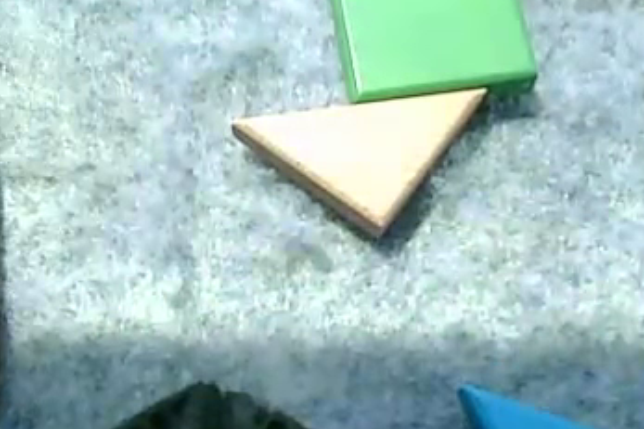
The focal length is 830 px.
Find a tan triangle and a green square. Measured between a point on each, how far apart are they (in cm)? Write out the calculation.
Tan triangle: pixel (360, 156), depth ≈ 15.4 cm
Green square: pixel (427, 4), depth ≈ 16.3 cm
Gap in the image plane ≈ 3.3 cm
Depth gap = 16.3 − 15.4 = 0.9 cm
Distance = √(gap in the image plane² + depth gap²) = √(3.3² + 0.9²) = 3.4 cm
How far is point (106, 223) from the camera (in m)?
0.162
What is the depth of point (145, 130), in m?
0.167
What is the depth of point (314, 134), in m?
0.156
